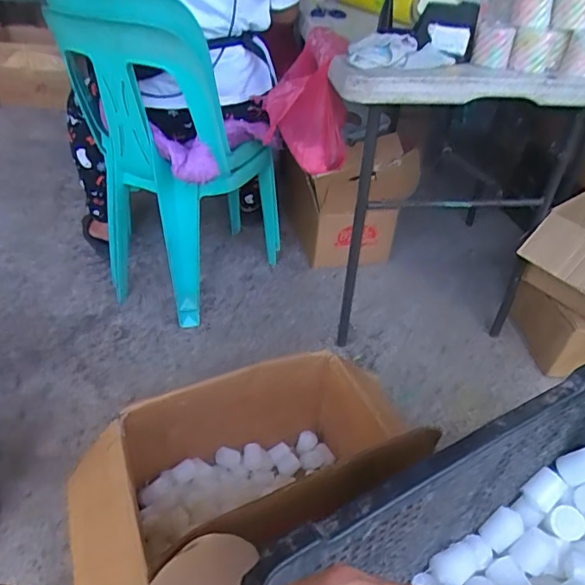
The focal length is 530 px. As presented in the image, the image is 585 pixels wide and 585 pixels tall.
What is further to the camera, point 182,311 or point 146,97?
point 182,311

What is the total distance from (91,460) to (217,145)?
69.0 centimetres

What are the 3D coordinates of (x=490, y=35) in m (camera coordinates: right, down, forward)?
(0.375, -0.486, 0.994)

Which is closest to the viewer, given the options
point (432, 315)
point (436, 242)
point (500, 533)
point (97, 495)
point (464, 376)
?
point (500, 533)

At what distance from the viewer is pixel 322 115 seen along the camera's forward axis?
3.598 ft

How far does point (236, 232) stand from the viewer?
185.5 centimetres

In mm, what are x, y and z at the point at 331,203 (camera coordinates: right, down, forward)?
(114, -260, 1527)

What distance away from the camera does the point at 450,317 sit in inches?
61.93

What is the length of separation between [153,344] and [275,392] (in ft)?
1.803

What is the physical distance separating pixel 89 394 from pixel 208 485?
484 mm

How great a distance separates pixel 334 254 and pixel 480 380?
0.581 meters

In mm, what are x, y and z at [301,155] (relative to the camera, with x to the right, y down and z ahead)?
(21, -316, 1213)

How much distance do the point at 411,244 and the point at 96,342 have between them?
42.59 inches

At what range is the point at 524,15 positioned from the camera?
986 mm

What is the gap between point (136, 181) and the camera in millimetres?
1328

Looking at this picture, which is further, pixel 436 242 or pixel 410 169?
pixel 436 242

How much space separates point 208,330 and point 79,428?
42.5 cm

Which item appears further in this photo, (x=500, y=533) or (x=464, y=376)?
(x=464, y=376)

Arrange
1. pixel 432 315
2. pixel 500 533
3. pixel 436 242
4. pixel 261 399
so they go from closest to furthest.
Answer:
pixel 500 533 → pixel 261 399 → pixel 432 315 → pixel 436 242

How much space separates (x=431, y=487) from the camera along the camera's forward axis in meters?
0.473

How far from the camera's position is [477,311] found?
1595mm

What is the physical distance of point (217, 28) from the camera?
1.156m

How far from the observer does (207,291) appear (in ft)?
5.321
